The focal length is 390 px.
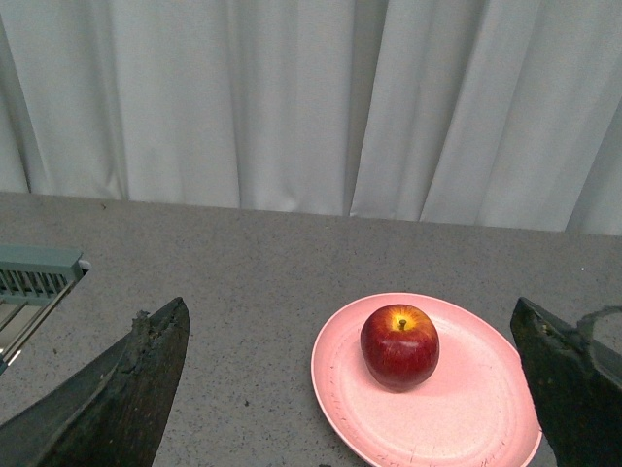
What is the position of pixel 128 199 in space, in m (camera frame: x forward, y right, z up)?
(0.747, -0.351, 0.076)

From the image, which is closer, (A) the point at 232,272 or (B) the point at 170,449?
(B) the point at 170,449

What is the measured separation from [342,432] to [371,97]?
0.485m

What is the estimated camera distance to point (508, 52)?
0.545m

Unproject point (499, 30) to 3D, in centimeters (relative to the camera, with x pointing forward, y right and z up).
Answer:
(53.0, 26.1, 28.8)

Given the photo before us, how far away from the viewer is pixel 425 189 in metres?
0.688

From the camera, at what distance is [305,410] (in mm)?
384

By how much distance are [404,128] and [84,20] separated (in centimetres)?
52.4

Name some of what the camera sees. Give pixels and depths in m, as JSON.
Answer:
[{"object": "pale grey-green slotted fixture", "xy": [39, 273], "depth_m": 0.578}]

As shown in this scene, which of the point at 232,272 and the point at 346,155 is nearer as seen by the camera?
the point at 232,272

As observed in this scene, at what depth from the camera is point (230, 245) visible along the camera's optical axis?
2.048 feet

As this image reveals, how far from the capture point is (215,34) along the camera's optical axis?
0.572 m

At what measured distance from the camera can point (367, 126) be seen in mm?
621

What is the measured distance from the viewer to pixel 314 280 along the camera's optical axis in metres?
0.557

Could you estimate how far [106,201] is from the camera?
0.731 metres

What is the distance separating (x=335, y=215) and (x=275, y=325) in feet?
0.992

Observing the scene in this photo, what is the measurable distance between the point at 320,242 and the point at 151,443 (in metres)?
0.561

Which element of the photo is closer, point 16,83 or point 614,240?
point 16,83
